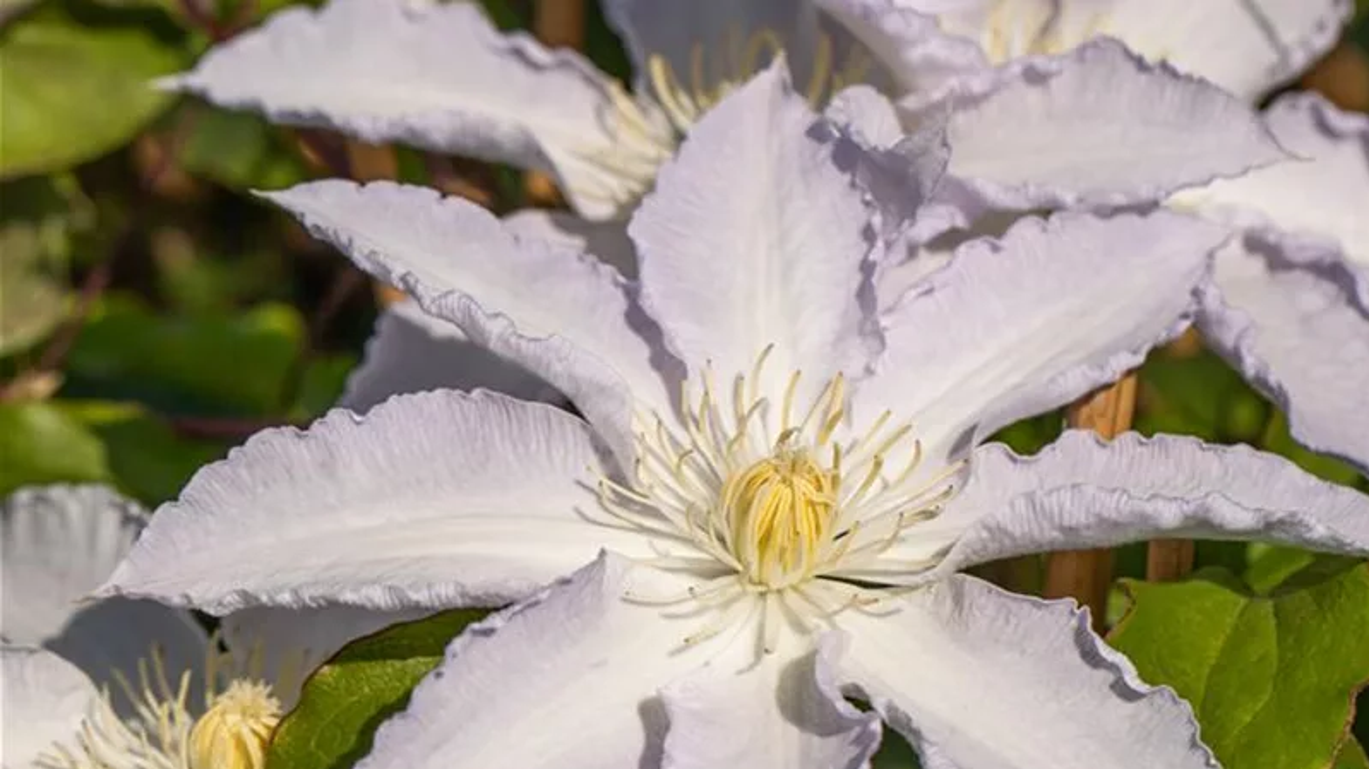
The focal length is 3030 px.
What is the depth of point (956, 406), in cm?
36.6
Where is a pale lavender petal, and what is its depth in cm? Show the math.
Pixel: (384, 509)
Edge pixels: (112, 576), (595, 478)
Size in pixels = √((595 − 112)² + (576 − 478)²) = 493 px
Real size ≈ 5.5 cm
Distance from the camera = focal length × real size / size in pixels = 3030 × 5.5 / 493 = 33.8 cm
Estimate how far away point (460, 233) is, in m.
0.363
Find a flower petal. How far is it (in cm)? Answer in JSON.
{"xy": [1165, 502], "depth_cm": 33.2}
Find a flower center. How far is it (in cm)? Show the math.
Pixel: (777, 500)
Edge pixels: (598, 490), (938, 511)
Size in pixels = √((938 − 598)² + (511 − 490)²) = 341 px
Real size ≈ 4.0 cm
Distance from the camera = focal length × real size / size in pixels = 3030 × 4.0 / 341 = 35.5 cm
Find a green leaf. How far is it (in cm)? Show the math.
Pixel: (1265, 667)
Edge pixels: (1117, 625), (1354, 694)
Size in pixels = √((1354 − 1117)² + (694 − 625)²) = 247 px
Real size ≈ 2.9 cm
Distance from the camera = focal length × real size / size in pixels = 3030 × 2.9 / 247 = 35.6 cm
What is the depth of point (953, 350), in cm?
36.8
